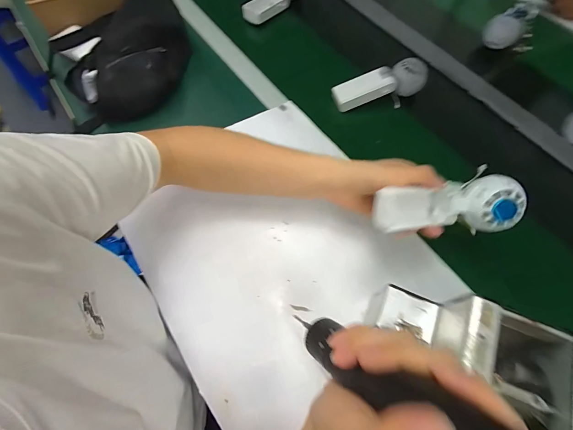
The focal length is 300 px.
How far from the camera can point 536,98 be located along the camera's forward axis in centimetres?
102.9

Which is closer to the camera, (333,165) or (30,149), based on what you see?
(30,149)

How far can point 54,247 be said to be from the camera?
23.0cm

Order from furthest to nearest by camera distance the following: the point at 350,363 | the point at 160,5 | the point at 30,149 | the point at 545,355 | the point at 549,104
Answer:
the point at 549,104, the point at 160,5, the point at 545,355, the point at 30,149, the point at 350,363

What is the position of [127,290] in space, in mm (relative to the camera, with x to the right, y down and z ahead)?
(-173, 82, 328)

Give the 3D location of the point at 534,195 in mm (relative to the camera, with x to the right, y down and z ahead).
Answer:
(551, -43, 668)

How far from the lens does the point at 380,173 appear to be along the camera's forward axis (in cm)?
35.3

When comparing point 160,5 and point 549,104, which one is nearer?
point 160,5

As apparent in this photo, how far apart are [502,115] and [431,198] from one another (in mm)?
377

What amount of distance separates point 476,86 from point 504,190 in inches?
14.88

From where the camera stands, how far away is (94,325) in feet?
0.850

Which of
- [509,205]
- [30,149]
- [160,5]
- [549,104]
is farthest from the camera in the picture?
[549,104]

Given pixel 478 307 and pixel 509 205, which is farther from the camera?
pixel 509 205

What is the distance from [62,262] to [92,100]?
1.376 feet

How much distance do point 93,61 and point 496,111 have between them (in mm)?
750

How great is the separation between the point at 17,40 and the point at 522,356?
2.224m

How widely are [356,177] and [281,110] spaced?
24.7cm

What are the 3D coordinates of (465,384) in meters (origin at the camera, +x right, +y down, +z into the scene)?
(0.090, 0.085, 0.152)

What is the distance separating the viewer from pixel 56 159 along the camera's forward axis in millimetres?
250

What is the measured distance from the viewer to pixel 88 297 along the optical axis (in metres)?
0.271

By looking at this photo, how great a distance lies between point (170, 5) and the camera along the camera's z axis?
0.606 m

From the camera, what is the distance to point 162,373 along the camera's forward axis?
1.108 feet

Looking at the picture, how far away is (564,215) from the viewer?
643 millimetres
